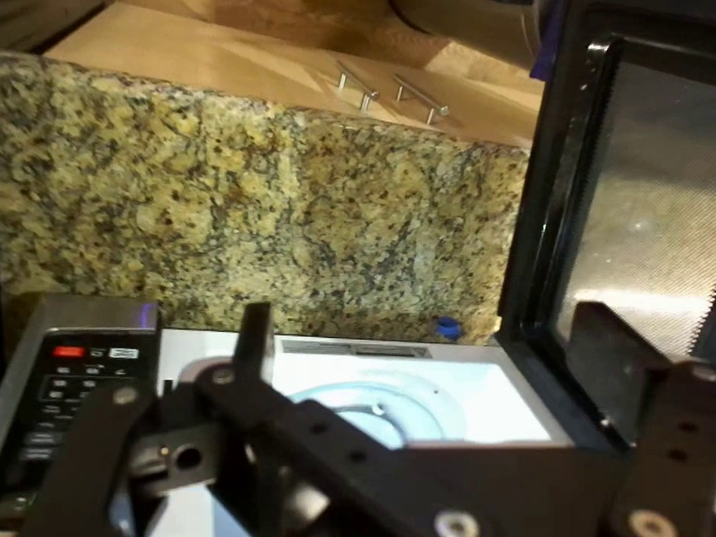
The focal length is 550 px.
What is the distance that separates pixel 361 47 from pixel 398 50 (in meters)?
0.09

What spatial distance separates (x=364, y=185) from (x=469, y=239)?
5.26 inches

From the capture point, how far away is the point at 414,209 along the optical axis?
1.783 ft

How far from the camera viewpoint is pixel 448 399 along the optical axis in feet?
1.99

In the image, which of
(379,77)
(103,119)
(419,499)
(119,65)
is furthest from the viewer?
(379,77)

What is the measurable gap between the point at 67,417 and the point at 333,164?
0.30m

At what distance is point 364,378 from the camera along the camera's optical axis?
56.0 cm

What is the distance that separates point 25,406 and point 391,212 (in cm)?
34.6

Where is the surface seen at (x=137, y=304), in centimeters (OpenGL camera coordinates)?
(-19.7, -3.2, -48.0)

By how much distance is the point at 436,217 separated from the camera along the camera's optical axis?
0.56 m

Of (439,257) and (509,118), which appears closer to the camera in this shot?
(439,257)

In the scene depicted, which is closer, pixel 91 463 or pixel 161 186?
pixel 91 463

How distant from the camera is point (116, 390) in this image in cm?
10.2

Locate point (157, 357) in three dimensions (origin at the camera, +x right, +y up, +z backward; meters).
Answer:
(-0.161, -0.071, -0.432)

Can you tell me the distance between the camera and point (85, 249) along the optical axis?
479 millimetres

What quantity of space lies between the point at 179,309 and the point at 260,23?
88.4 cm

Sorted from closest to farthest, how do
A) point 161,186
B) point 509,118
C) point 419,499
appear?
1. point 419,499
2. point 161,186
3. point 509,118

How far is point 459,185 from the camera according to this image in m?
0.54

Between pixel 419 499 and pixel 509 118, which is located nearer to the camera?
pixel 419 499

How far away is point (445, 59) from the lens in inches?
53.01

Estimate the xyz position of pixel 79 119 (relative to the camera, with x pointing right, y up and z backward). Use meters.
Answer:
(-0.221, 0.119, -0.425)

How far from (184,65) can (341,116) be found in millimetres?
286

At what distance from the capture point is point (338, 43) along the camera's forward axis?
126.5cm
